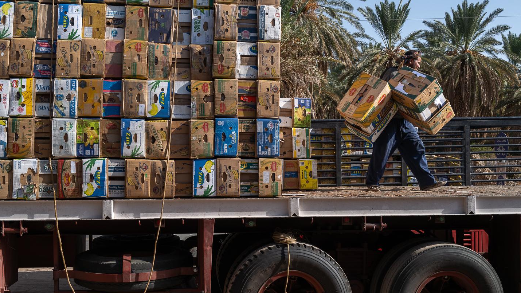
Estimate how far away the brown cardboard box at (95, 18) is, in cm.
512.9
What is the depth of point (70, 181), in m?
4.984
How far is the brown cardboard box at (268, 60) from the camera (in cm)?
519.1
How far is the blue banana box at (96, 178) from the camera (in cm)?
498.8
